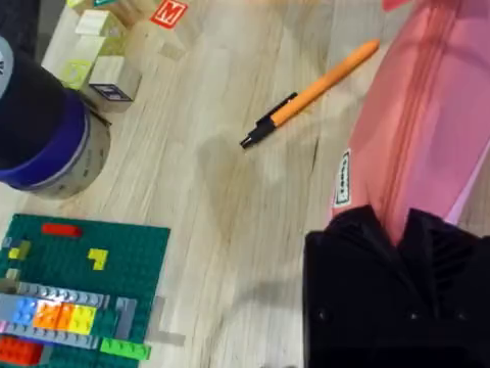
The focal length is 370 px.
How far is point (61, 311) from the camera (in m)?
0.233
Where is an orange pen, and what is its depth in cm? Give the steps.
Location: (308, 94)
Edges: (240, 145), (379, 41)
Span in the image = √((379 - 240)² + (145 - 41)²) = 174 px
Real span ≈ 14.5 cm
Depth = focal length · real span / span in the image = 370 · 14.5 / 174 = 30.8 cm
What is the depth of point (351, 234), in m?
0.150
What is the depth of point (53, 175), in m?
0.310
